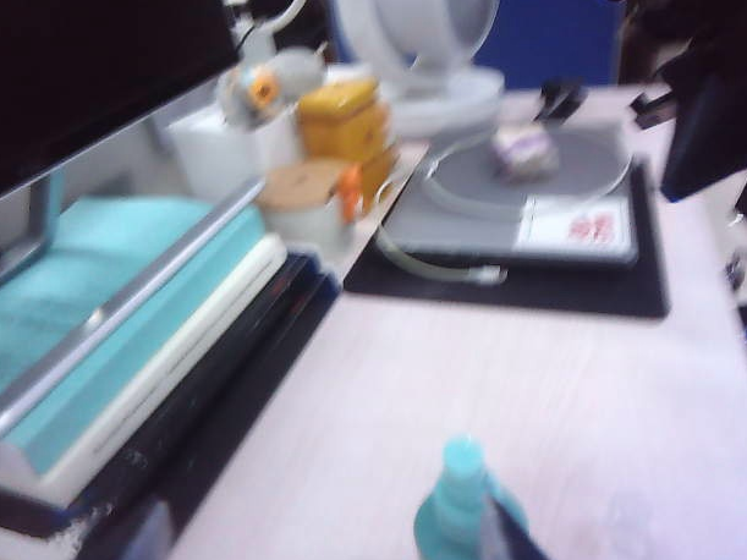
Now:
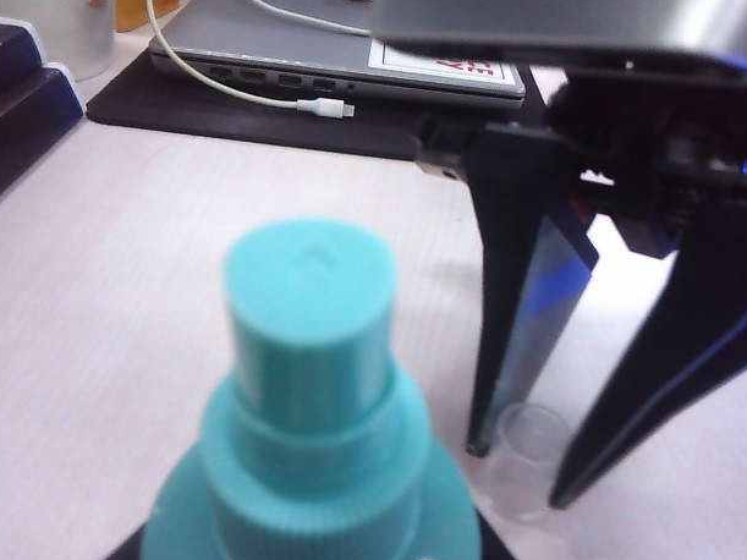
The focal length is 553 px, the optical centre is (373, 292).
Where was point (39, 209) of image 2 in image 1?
[325, 356]
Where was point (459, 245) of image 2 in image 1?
[573, 376]
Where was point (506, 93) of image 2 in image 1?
[619, 255]
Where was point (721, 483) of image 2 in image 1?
[723, 546]
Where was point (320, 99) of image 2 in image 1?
[485, 266]
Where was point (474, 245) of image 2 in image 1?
[584, 376]
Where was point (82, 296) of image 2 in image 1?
[351, 410]
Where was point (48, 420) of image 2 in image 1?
[342, 477]
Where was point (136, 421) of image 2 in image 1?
[382, 480]
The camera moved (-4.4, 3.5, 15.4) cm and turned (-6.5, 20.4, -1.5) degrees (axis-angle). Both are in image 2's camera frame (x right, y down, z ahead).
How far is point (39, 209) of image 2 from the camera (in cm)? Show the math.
Match in image 1: (325, 356)
Lens distortion: small
Without the rotation = (325, 356) rotated by (6.5, -20.4, 1.5) degrees = (111, 291)
Disparity in y = 291 − 209 = 82 px
Pixels from centre = 291 − 292 = -1 px
Depth = (focal length × move down − pixels from centre × move ahead) ÷ disparity = (553 × 3.5 − (-1) × 15.4) ÷ 82 = (1935.5 − (-15.4)) ÷ 82 = 1950.9 ÷ 82 = 23.8 cm
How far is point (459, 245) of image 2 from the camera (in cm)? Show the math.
Match in image 1: (573, 376)
Lens distortion: small
Without the rotation = (573, 376) rotated by (6.5, -20.4, 1.5) degrees = (366, 311)
Disparity in x = 366 − 459 = -93 px
Pixels from centre = 366 − 373 = -7 px
Depth = (focal length × move right − pixels from centre × move ahead) ÷ disparity = (553 × (-4.4) − (-7) × 15.4) ÷ (-93) = (-2433.2 − (-107.8)) ÷ (-93) = -2325.4 ÷ (-93) = 25.0 cm
